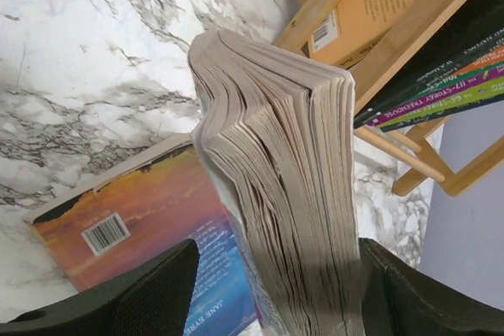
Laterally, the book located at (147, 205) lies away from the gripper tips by 4.5 inches to the left.
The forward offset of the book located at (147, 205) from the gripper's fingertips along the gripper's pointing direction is 4.5 inches.
